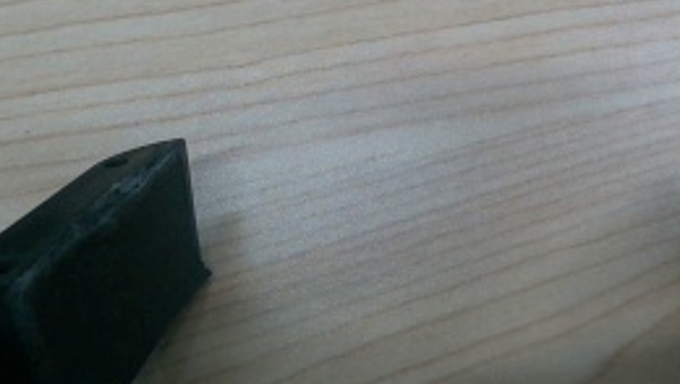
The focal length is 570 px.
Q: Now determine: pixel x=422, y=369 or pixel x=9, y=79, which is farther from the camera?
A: Pixel x=9, y=79.
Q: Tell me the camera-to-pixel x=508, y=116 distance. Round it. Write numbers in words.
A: Ten centimetres.
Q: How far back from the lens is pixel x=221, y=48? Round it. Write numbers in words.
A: Twelve centimetres.
